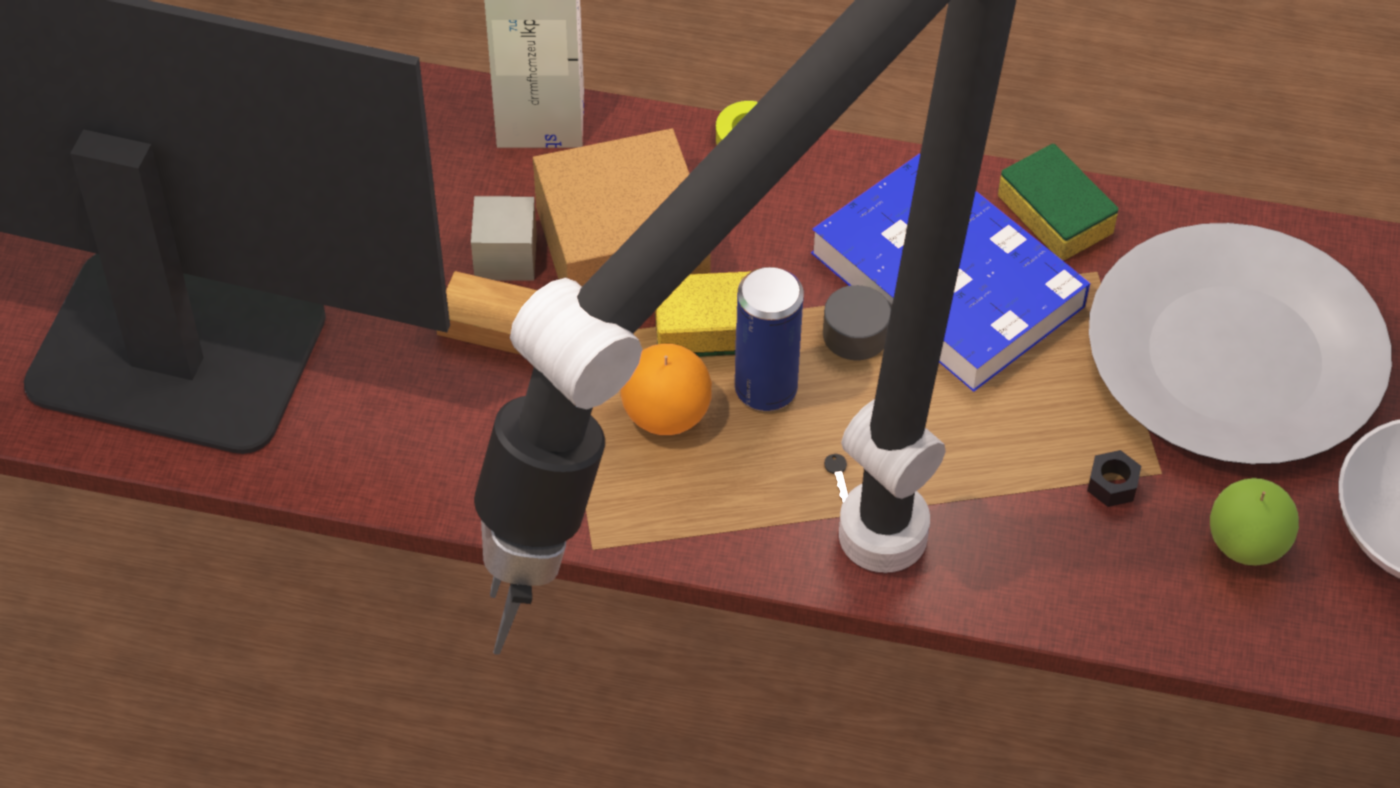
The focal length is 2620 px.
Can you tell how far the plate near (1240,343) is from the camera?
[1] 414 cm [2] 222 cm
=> 2
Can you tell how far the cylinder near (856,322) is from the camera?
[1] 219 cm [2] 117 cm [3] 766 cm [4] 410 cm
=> 1
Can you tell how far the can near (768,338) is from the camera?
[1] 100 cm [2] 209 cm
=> 2
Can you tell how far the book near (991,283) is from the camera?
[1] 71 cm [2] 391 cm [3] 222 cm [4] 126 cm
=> 3
